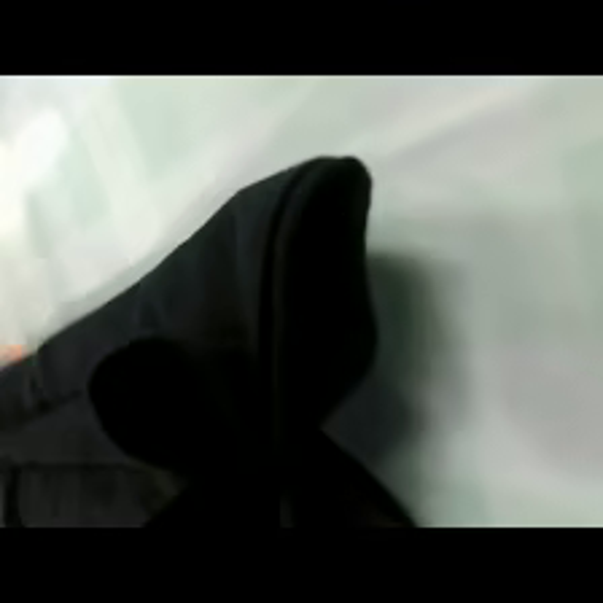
1. Checking: how far is the spot at 491,413 from my camera right now? Answer in centimeters.
16.2cm
2. depth from camera for the spot at 593,391
Answer in centimeters.
13.9cm
3. depth from camera for the spot at 246,146
Answer in centimeters.
20.2cm
4. what depth is the spot at 496,318 at
Answer in centimeters.
15.1cm
5. The spot at 574,278 vs the spot at 445,313: is the first one nearer the camera?
yep
6. Is the spot at 580,308 nearer than 27cm to the camera or not?
yep
7. Length of the straight line joining the spot at 491,413 and the spot at 246,146? Answer in centimeters.
11.2cm
8. Taking depth into account, what's the distance between the spot at 580,308 and the spot at 574,278? Answer in centimeters.
0.7cm
